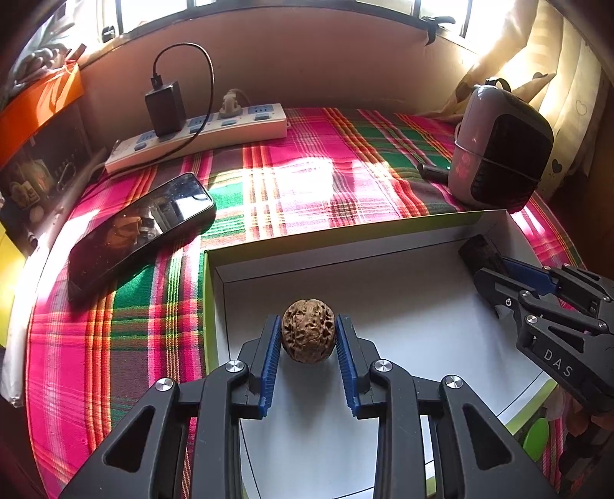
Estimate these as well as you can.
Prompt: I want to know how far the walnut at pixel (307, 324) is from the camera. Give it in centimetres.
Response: 10.2 centimetres

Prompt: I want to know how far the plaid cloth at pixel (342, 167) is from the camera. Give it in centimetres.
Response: 22.5 centimetres

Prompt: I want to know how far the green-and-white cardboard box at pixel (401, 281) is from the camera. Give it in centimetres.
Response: 14.8 centimetres

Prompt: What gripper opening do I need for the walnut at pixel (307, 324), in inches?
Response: 1.0 inches

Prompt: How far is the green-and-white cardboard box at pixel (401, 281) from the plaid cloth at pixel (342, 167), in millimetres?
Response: 135 millimetres

